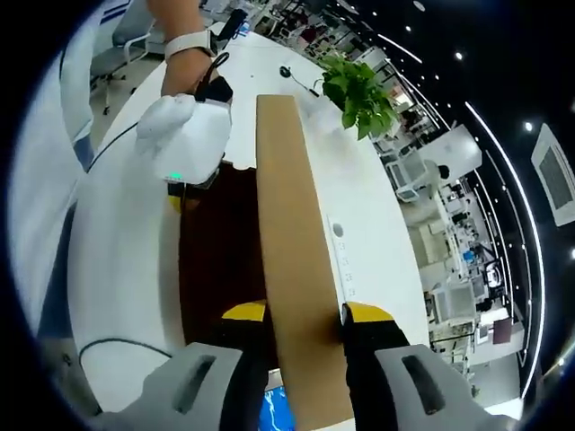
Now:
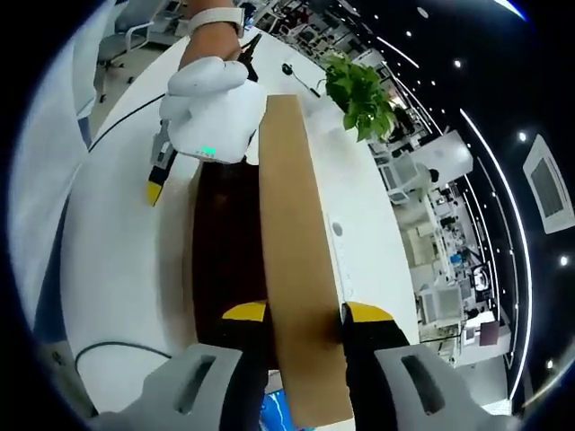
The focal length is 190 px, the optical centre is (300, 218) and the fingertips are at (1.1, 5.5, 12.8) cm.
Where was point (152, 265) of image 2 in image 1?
[155, 267]
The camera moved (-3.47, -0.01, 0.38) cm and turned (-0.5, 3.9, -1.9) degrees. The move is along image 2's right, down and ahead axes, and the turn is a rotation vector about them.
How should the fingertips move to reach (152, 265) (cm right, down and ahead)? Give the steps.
Same point in image 1: (155, 267)
Lens distortion: too large to triangulate
Depth ~ 19.3 cm
Right of the camera ~ -20.0 cm
Down from the camera ~ 6.3 cm
Offset = (right, down, depth) - fingertips = (-20.0, 6.3, 19.3) - (1.1, 5.5, 12.8) = (-21.1, 0.8, 6.5) cm
Between the fingers? no
